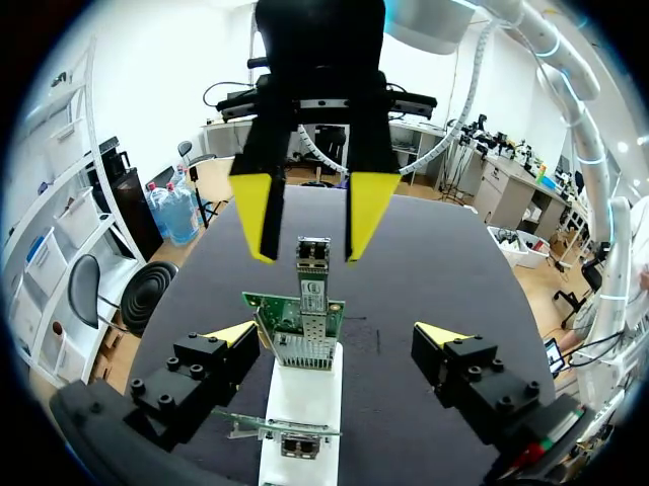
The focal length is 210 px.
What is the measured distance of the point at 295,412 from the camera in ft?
0.545

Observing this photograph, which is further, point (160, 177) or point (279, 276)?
point (160, 177)

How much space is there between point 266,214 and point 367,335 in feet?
0.718

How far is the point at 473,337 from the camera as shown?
7.7cm

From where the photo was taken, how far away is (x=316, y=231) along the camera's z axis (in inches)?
16.31

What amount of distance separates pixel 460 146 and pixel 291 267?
2.418 metres

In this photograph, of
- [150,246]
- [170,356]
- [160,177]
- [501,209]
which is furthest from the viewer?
[160,177]

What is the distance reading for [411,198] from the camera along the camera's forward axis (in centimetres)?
55.4

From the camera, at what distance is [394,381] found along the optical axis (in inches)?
8.40

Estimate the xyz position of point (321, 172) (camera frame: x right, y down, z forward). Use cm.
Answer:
(-15.9, -95.2, 259.1)

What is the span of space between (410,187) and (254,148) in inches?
104.23

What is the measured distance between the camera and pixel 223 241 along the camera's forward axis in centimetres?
37.7

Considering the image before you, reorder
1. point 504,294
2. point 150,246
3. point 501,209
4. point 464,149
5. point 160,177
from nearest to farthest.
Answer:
1. point 504,294
2. point 150,246
3. point 501,209
4. point 160,177
5. point 464,149

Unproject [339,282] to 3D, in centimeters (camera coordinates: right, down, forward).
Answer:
(0.7, 5.4, 32.5)

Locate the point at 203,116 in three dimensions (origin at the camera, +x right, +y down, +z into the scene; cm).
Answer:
(-166.4, -166.0, 194.7)

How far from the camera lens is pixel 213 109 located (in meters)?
2.078

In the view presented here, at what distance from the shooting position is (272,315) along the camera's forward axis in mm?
139

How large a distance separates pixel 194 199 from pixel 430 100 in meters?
1.803

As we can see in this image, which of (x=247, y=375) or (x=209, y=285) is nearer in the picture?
(x=247, y=375)

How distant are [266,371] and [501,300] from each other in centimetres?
40.8

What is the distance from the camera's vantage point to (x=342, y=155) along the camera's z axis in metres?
2.080

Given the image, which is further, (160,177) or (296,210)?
(160,177)

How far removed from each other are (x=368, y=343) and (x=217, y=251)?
305 mm
